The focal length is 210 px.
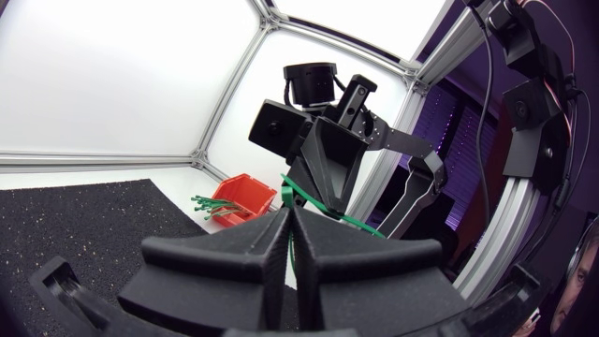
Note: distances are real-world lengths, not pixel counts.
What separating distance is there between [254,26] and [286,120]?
853 millimetres

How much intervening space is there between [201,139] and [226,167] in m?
0.172

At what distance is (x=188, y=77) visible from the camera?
2.233 feet

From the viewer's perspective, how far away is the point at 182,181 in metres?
0.718

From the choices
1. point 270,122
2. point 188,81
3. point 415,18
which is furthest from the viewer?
point 188,81

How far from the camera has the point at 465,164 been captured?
201.4 cm

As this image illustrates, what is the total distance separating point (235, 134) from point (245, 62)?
0.332 metres

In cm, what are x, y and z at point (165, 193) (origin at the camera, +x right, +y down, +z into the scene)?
(-38.9, 12.6, 56.8)

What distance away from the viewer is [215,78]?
0.821 meters

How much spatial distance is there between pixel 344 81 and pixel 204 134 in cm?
65.9

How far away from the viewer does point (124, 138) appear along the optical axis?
0.536 metres

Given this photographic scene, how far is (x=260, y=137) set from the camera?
0.207m

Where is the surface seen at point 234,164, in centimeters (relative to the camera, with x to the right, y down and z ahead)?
(-24.9, 5.2, 91.9)

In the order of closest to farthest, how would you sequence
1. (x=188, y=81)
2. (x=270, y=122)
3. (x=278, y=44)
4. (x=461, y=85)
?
1. (x=270, y=122)
2. (x=188, y=81)
3. (x=278, y=44)
4. (x=461, y=85)

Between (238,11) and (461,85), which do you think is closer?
(238,11)

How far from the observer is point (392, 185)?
163.8 centimetres

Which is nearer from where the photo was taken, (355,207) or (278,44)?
(355,207)

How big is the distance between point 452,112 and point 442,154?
61.0cm

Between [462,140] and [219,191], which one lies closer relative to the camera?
[219,191]

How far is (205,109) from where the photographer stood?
0.864 meters

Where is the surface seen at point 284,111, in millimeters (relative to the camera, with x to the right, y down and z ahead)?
(-6, -39, 201)

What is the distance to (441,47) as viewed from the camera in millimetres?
430

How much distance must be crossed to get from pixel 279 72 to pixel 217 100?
30.6 centimetres
